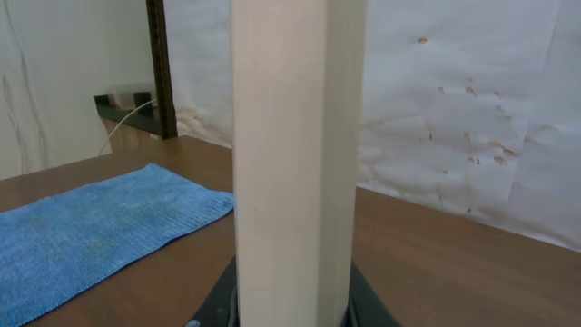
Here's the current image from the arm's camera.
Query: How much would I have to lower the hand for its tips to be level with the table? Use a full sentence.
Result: The tool tip's height over the table is 17.6 centimeters.
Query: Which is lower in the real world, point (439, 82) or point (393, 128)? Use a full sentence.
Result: Of point (439, 82) and point (393, 128), point (393, 128) is lower.
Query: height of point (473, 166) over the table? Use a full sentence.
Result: Measured up from the table, point (473, 166) is at 7.7 centimeters.
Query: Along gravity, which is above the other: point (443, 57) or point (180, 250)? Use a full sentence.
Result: The one that's higher is point (443, 57).
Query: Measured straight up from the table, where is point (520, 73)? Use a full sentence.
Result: Measured up from the table, point (520, 73) is at 20.2 centimeters.
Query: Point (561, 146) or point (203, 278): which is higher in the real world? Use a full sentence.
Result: The one that's higher is point (561, 146).
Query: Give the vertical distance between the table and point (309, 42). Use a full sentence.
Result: Relative to the table, the height of point (309, 42) is 24.2 centimeters.
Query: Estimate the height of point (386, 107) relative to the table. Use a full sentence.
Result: Point (386, 107) is 14.4 centimeters above the table.
